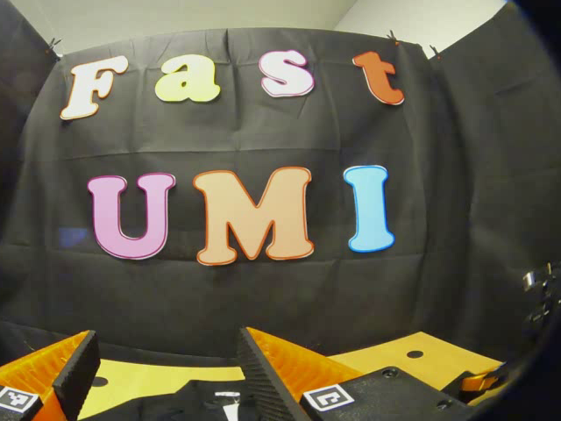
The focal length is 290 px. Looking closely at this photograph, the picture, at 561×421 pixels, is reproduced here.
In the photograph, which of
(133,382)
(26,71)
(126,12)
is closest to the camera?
(133,382)

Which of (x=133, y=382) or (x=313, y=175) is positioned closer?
(x=133, y=382)

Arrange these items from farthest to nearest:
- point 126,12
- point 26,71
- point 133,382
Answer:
point 126,12 → point 26,71 → point 133,382

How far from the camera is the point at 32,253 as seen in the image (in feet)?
2.085

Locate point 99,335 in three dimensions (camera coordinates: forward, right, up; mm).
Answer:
(651, -517, -466)

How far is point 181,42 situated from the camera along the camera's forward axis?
83.8 centimetres

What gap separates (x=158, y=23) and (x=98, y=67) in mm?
1360

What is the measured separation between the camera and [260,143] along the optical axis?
801 millimetres

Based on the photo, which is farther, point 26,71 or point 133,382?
point 26,71

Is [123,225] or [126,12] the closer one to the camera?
[123,225]

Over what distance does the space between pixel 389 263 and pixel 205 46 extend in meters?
1.046

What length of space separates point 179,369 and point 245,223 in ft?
1.589

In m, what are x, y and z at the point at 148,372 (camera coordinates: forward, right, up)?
(0.523, -0.274, -0.465)

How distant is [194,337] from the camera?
719 mm

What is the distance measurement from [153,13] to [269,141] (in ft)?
6.039

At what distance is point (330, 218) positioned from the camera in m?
0.802

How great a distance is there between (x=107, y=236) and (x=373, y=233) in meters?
0.812

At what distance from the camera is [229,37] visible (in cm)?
85.2

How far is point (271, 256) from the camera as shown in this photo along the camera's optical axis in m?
0.775

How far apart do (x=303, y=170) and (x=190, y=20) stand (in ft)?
6.361

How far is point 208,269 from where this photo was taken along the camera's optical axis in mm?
746

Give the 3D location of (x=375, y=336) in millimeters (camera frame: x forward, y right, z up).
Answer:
(800, 358, -449)

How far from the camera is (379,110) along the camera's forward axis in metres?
0.849
